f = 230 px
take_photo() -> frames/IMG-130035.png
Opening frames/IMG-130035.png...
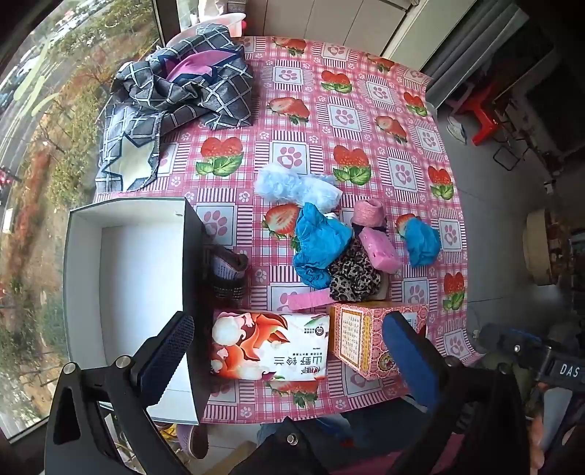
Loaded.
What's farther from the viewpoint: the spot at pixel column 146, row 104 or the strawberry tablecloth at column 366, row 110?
the strawberry tablecloth at column 366, row 110
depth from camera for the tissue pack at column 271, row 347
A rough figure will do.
approx. 0.26 m
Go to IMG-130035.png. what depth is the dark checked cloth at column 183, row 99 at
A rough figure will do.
approx. 0.30 m
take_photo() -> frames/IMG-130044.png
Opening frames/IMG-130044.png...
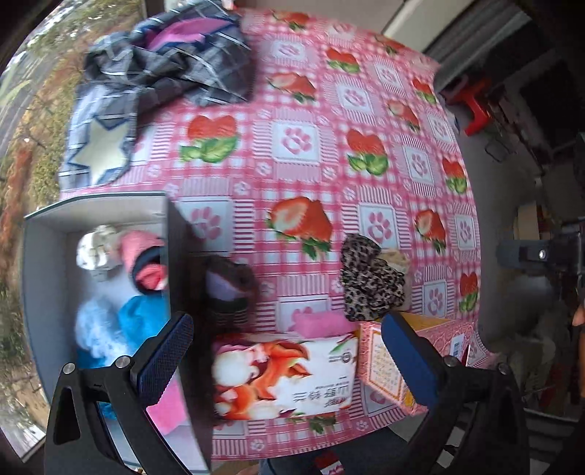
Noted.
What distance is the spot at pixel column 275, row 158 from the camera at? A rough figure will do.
approx. 0.28 m
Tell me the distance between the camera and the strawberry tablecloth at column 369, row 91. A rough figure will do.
approx. 0.35 m
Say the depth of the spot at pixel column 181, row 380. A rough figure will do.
approx. 0.14 m
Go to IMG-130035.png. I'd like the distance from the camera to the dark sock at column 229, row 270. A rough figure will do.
approx. 0.27 m
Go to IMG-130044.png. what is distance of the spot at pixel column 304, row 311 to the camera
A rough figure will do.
approx. 0.27 m
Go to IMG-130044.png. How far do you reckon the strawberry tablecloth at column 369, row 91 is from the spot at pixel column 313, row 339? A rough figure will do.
approx. 0.45 m
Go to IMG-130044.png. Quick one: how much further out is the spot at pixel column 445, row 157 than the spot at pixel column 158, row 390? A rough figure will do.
approx. 0.31 m
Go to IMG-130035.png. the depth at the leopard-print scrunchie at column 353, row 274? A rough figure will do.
approx. 0.29 m
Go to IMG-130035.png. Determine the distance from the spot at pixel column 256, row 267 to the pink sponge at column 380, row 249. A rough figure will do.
approx. 0.18 m
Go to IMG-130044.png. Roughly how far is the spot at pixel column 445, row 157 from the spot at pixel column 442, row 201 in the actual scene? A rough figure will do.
approx. 0.12 m
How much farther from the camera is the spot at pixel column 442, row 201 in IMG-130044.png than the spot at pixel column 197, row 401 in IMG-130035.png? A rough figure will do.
0.14 m
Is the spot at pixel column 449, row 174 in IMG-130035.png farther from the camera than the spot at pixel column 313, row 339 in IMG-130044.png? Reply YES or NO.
YES
